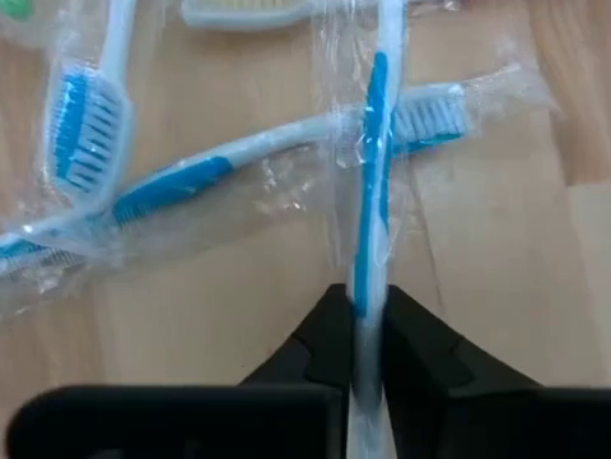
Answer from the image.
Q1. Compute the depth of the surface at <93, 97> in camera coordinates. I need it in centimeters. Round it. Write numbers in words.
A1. Ten centimetres.

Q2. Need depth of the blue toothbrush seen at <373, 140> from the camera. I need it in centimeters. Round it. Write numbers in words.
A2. Eleven centimetres.

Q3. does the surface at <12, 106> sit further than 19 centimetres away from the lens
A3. No.

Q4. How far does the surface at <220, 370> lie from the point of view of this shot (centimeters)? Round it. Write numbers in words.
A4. Eleven centimetres.

